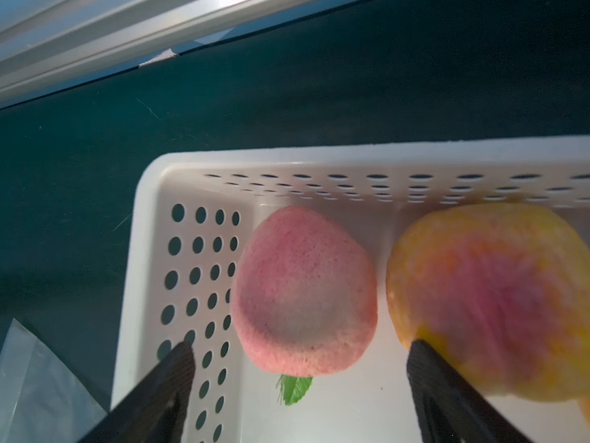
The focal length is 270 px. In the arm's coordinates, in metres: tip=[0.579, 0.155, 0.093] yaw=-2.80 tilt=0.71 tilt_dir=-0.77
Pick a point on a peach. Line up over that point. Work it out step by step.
Peach: at (303, 290)
Where the gripper would land: (306, 353)
Gap right in the image ≈ -0.001 m
Gap up in the image ≈ 0.022 m
Image right, in the arm's axes = (cos(yaw), sin(yaw)) = (cos(-2.80), sin(-2.80)) = (-0.942, -0.335)
Image up, in the arm's axes = (-sin(yaw), cos(yaw)) = (0.335, -0.942)
Move = gap right × image right + gap up × image up = -0.001 × (-0.942, -0.335) + 0.022 × (0.335, -0.942) = (0.008, -0.020) m
New position = tip + move = (0.579, 0.155) + (0.008, -0.020) = (0.587, 0.135) m
Length of the move = √(0.008² + (-0.020)²) = 0.022 m
Lined up to begin with (within 0.02 m)? 0.022 ≥ 0.02, so no
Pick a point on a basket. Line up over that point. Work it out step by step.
Basket: at (138, 282)
Where the gripper would land: (306, 353)
Gap right in the image ≈ -0.070 m
Gap up in the image ≈ 0.024 m
Image right, in the arm's axes = (cos(yaw), sin(yaw)) = (cos(-2.80), sin(-2.80)) = (-0.942, -0.335)
Image up, in the arm's axes = (-sin(yaw), cos(yaw)) = (0.335, -0.942)
Move = gap right × image right + gap up × image up = -0.070 × (-0.942, -0.335) + 0.024 × (0.335, -0.942) = (0.074, 0.001) m
New position = tip + move = (0.579, 0.155) + (0.074, 0.001) = (0.653, 0.156) m
Length of the move = √(0.074² + 0.001²) = 0.074 m
Lined up to begin with (within 0.02 m)? 0.074 ≥ 0.02, so no
